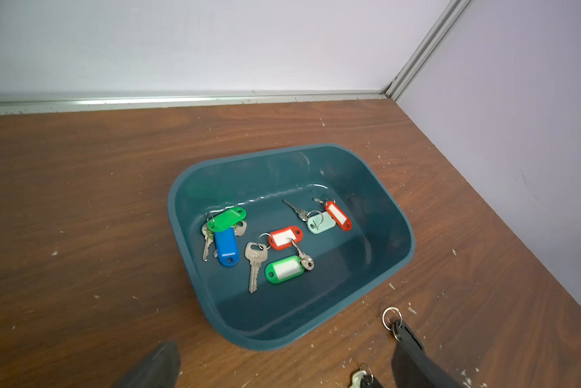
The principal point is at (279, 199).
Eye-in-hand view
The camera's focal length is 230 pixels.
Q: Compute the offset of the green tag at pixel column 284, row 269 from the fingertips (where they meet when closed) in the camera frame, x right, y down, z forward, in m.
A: 0.003, 0.004, 0.157
